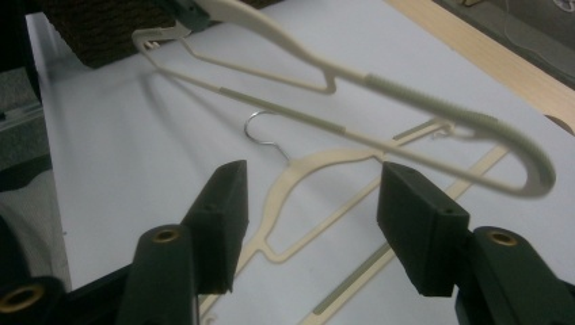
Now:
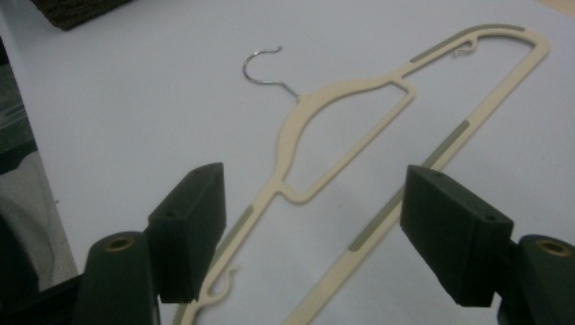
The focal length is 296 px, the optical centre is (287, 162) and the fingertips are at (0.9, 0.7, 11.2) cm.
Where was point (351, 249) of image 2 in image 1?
[314, 313]
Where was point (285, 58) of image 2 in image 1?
[282, 123]
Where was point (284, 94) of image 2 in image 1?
[277, 156]
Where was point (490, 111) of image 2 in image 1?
[456, 196]
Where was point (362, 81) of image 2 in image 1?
[348, 152]
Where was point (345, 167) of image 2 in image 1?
[321, 233]
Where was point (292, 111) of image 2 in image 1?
[282, 174]
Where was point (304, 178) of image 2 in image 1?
[284, 239]
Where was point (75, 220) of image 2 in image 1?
[78, 252]
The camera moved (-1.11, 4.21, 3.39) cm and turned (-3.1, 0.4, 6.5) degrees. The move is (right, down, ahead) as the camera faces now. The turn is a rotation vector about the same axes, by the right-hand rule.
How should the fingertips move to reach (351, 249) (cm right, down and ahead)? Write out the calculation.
Match in image 1: (314, 313)
Lens distortion: small
Without the rotation = (314, 313) rotated by (3.1, -0.4, -6.5) degrees = (327, 290)
Shift in y = 290 - 249 = 41 px
Pixels from centre = 290 - 162 = 128 px
Depth = (focal length × move down - pixels from centre × move ahead) / shift = (296 × 4.21 - 128 × 3.39) / 41 = (1246.16 - 433.92) / 41 = 812.24 / 41 = 19.8 cm
Right of the camera = (x - centre x) × depth / focal length = (351 - 287) × 19.8 / 296 = 4.3 cm
Down from the camera = (y - centre y) × depth / focal length = (249 - 162) × 19.8 / 296 = 5.8 cm
Offset = (right, down, depth) - fingertips = (4.3, 5.8, 19.8) - (0.9, 0.7, 11.2) = (3.4, 5.1, 8.6) cm
Would closing now pinch that exact spot? no
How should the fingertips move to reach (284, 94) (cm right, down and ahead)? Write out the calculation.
Match in image 1: (277, 156)
Lens distortion: small
Without the rotation = (277, 156) rotated by (3.1, -0.4, -6.5) degrees = (273, 141)
Shift in y = 141 - 94 = 47 px
Pixels from centre = 141 - 162 = -21 px
Depth = (focal length × move down - pixels from centre × move ahead) / shift = (296 × 4.21 - (-21) × 3.39) / 47 = (1246.16 - (-71.19)) / 47 = 1317.35 / 47 = 28.0 cm
Right of the camera = (x - centre x) × depth / focal length = (284 - 287) × 28.0 / 296 = -0.3 cm
Down from the camera = (y - centre y) × depth / focal length = (94 - 162) × 28.0 / 296 = -6.4 cm
Offset = (right, down, depth) - fingertips = (-0.3, -6.4, 28.0) - (0.9, 0.7, 11.2) = (-1.2, -7.1, 16.8) cm
Would closing now pinch that exact spot? no
